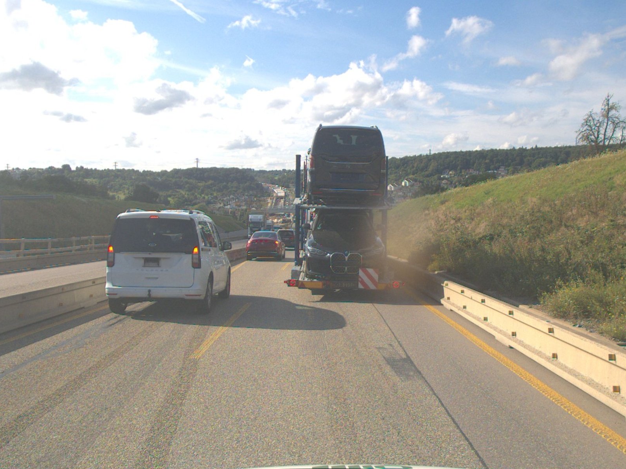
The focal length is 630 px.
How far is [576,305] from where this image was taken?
10350 millimetres

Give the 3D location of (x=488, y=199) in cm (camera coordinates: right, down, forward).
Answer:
(1334, -255, 4767)

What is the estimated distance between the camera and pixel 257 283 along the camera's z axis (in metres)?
18.5

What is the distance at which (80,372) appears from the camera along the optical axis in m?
6.87

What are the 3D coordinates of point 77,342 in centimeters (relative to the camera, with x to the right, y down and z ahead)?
(-320, 140, 866)

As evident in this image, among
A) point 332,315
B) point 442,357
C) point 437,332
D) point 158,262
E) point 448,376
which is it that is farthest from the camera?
point 332,315

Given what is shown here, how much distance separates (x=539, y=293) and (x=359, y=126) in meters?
5.26

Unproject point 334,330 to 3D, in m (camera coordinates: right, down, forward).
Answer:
(0.34, 1.42, 9.80)

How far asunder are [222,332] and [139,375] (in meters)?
2.92

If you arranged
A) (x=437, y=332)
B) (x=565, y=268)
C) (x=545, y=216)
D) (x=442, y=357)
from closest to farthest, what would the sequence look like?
1. (x=442, y=357)
2. (x=437, y=332)
3. (x=565, y=268)
4. (x=545, y=216)

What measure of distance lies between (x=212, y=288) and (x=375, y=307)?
344cm

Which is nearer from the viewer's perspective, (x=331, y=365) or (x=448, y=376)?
(x=448, y=376)

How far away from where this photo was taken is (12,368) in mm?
7069

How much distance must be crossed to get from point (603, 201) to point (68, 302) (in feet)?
69.8

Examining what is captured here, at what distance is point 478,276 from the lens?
56.5ft

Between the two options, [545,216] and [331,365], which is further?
[545,216]

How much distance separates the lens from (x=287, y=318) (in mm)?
11026

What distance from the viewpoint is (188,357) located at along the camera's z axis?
7.70 m

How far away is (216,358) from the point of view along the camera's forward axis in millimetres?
7583

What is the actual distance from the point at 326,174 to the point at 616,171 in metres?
24.7

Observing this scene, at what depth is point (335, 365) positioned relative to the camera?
7235 millimetres

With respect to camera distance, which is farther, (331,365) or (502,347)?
(502,347)

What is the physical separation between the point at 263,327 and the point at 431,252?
19.2 meters
